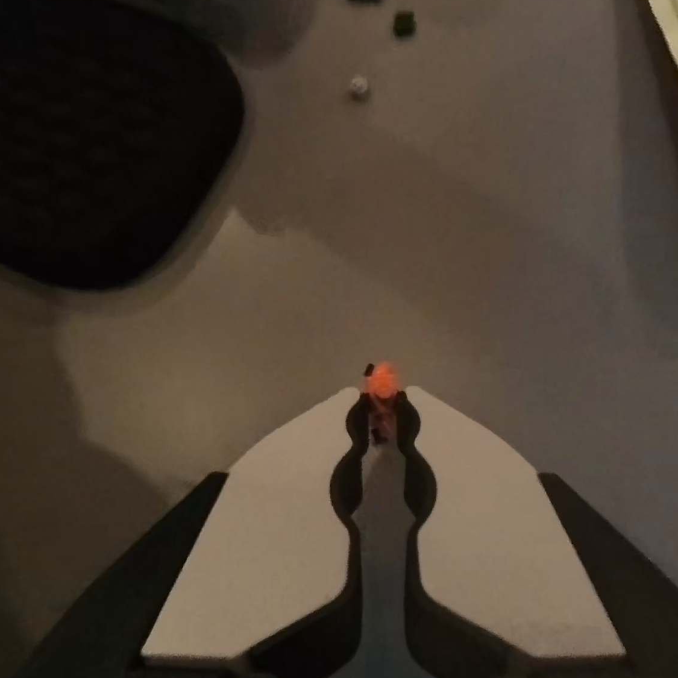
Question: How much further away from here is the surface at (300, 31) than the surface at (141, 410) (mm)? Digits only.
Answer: 54

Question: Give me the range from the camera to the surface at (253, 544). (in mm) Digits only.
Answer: 76

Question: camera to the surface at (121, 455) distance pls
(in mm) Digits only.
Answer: 191

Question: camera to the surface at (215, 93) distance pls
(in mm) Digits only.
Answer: 232

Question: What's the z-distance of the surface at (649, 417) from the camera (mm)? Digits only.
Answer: 149

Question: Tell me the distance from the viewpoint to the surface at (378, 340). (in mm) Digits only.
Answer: 184

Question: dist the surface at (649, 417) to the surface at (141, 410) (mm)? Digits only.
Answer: 186

